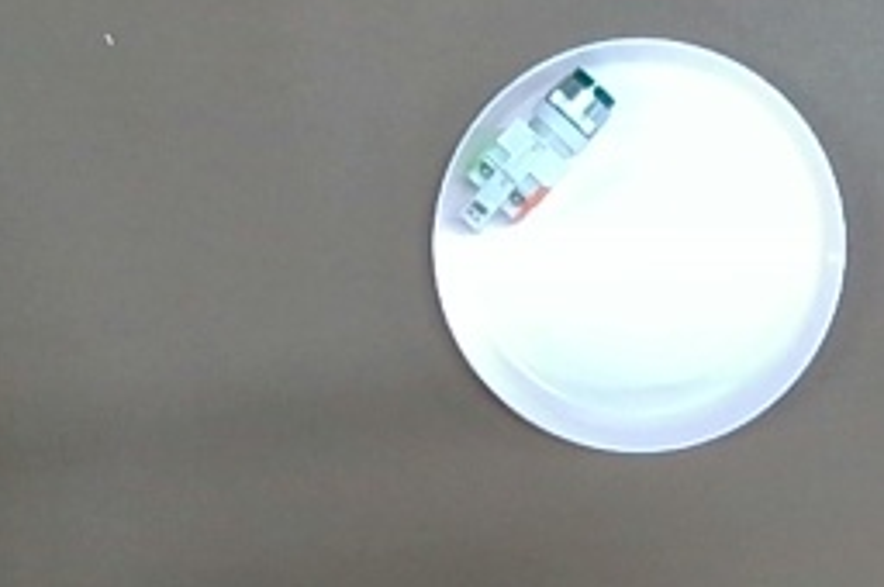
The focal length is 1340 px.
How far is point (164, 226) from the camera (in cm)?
61.3
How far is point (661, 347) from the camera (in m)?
0.616
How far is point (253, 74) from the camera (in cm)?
60.4
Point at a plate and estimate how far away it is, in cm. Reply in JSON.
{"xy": [657, 302], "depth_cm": 61.3}
